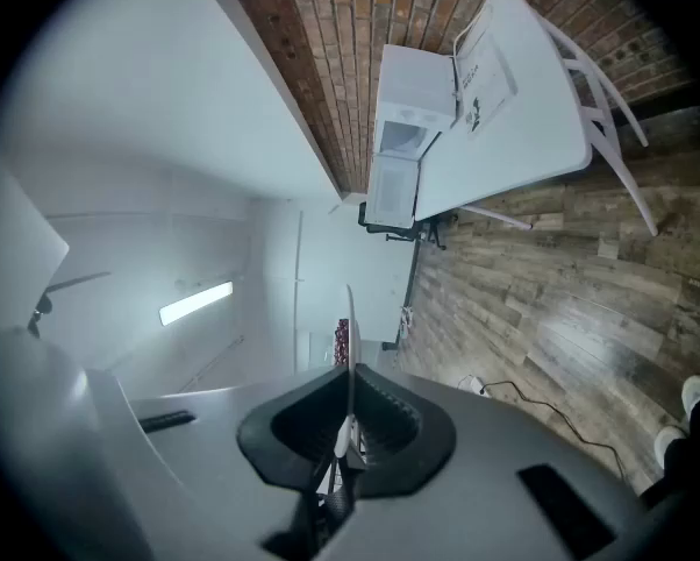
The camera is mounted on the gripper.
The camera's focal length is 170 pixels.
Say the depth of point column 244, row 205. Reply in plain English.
From the viewpoint of this photo, point column 244, row 205 is 105.5 inches away.
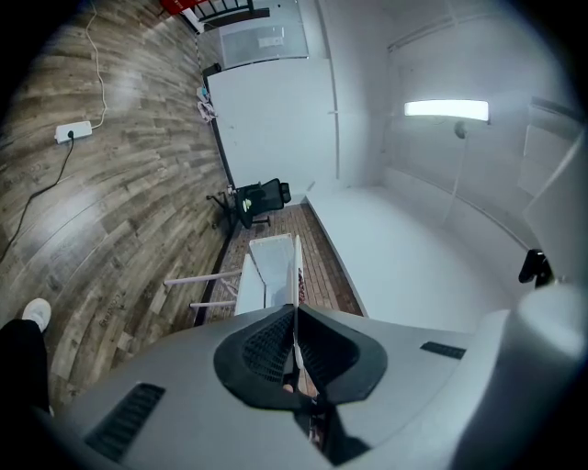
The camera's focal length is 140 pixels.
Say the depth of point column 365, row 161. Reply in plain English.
From the viewpoint of this photo, point column 365, row 161 is 93.8 inches away.
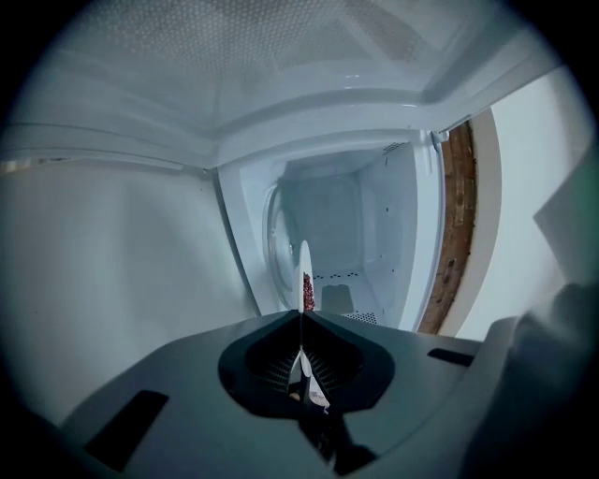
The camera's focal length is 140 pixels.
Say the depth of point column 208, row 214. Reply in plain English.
From the viewpoint of this photo, point column 208, row 214 is 5.1 inches away.
